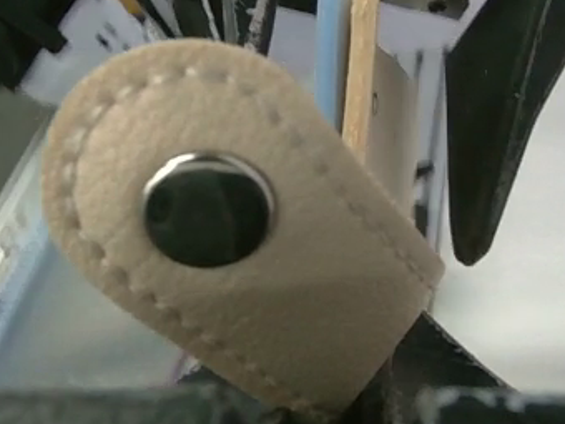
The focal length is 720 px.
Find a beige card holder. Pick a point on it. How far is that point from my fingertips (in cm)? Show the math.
Where the fingertips would meet: pixel (342, 256), depth ≈ 15.0 cm
Beige card holder: pixel (293, 318), depth ≈ 6.9 cm
Forward = object depth - fingertip depth = 6.9 - 15.0 = -8.1 cm
Right of the fingertips ≈ -0.4 cm
Down from the fingertips ≈ -0.3 cm
Distance = sqrt(forward^2 + right^2 + down^2) = sqrt((-8.1)^2 + (-0.4)^2 + (-0.3)^2) = 8.1 cm
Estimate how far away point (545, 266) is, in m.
0.564
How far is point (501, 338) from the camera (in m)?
0.539
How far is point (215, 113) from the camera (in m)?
0.060
